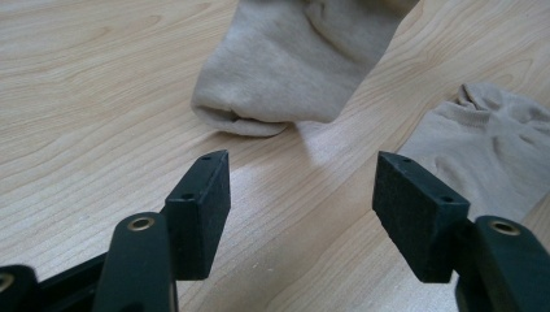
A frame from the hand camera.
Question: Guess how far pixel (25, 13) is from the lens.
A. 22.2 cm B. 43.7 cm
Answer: A. 22.2 cm

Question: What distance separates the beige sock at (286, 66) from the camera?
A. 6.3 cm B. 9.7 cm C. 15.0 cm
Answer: C. 15.0 cm

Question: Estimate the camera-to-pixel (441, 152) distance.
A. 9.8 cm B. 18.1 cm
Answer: B. 18.1 cm

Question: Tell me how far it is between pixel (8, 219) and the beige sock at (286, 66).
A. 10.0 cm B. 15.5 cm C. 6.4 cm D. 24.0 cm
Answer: B. 15.5 cm

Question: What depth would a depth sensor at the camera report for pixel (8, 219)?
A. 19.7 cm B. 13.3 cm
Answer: B. 13.3 cm

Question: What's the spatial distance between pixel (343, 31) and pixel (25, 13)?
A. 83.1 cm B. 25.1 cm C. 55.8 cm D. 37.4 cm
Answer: B. 25.1 cm

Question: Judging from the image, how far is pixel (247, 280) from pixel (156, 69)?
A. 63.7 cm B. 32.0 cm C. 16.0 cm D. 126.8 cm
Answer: C. 16.0 cm

